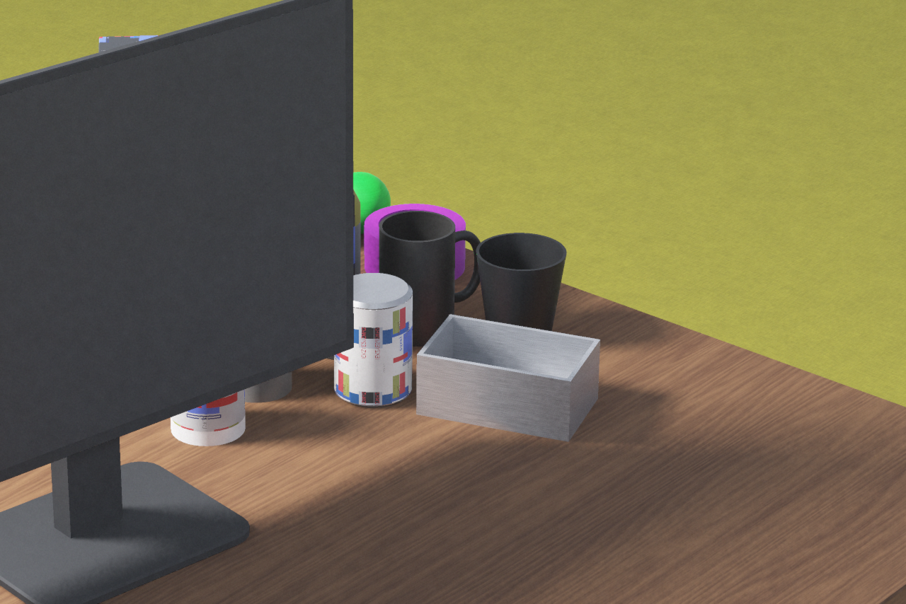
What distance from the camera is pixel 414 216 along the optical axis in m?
2.944

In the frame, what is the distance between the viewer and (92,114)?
2411 millimetres

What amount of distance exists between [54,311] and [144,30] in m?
3.915

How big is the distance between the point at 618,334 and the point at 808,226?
2541 millimetres

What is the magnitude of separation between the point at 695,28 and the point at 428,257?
3.557 m

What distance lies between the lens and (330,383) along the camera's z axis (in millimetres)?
2854

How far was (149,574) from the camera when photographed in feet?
8.259

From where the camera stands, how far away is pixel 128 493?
263.8cm

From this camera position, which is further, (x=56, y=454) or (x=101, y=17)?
(x=101, y=17)

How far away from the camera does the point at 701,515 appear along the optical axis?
2636 mm

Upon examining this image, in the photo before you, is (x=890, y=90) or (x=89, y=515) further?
(x=890, y=90)

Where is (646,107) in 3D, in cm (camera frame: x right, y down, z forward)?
(38.7, -39.0, 595.7)

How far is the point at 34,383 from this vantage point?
2.466 meters

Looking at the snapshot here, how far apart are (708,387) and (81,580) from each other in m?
0.677

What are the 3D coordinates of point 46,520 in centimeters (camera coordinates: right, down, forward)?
(-35.4, 19.1, 259.3)

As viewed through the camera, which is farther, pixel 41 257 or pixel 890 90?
pixel 890 90

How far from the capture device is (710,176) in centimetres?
564.8
